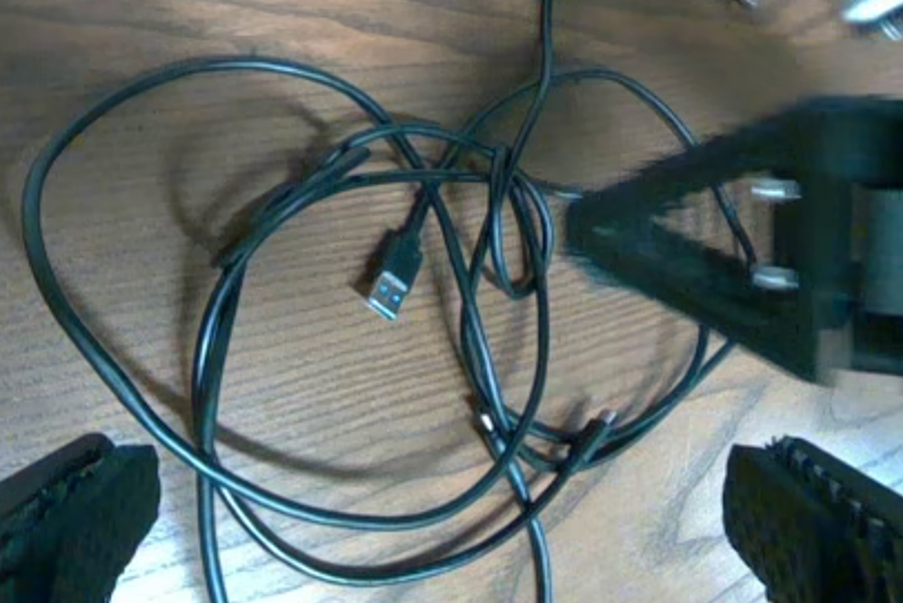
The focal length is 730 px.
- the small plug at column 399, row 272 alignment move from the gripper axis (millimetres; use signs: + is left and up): [+17, -59]
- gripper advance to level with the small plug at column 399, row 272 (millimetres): 160
